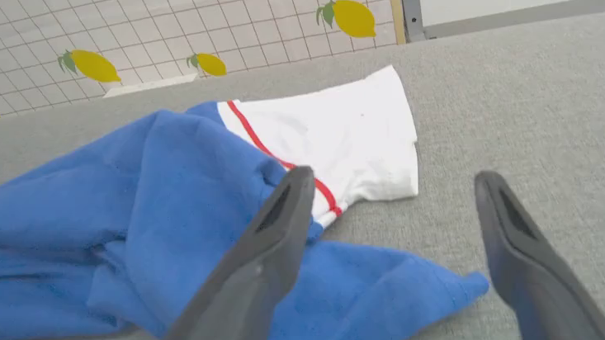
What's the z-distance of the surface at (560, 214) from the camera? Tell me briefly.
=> It's roughly 16.8 centimetres from the lens.
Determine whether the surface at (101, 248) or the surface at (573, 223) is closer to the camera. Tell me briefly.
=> The surface at (573, 223) is in front.
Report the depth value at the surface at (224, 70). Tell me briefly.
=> 94.0 centimetres or so.
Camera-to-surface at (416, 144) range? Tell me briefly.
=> 23.1 centimetres or so.
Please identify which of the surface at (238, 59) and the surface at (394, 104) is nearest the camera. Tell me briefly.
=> The surface at (394, 104) is closer to the camera.
